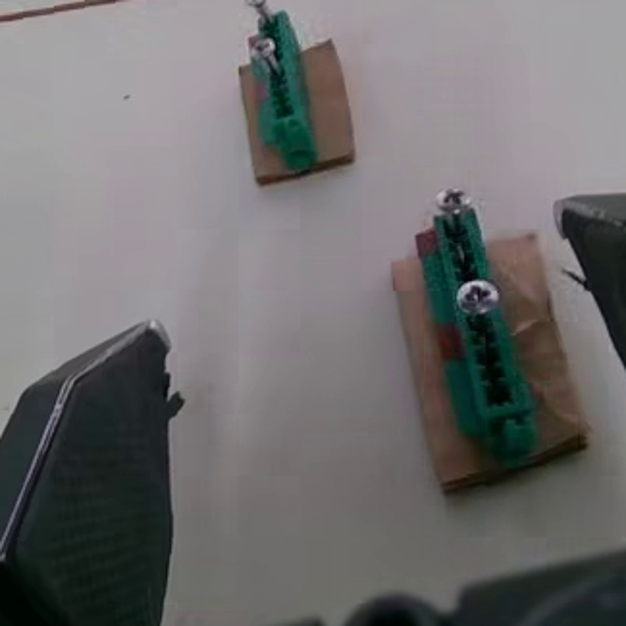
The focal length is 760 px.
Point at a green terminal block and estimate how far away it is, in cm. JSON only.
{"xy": [490, 395], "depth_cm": 12.4}
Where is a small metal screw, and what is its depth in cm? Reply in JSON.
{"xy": [478, 297], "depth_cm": 13.2}
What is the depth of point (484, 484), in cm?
12.6
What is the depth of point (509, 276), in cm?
14.8
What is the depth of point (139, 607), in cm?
7.7
